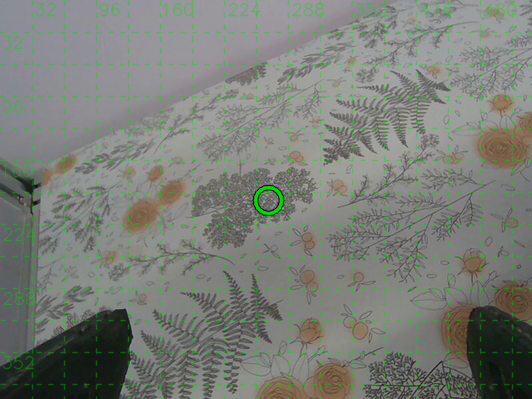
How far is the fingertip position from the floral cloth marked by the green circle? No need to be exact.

0.26 metres

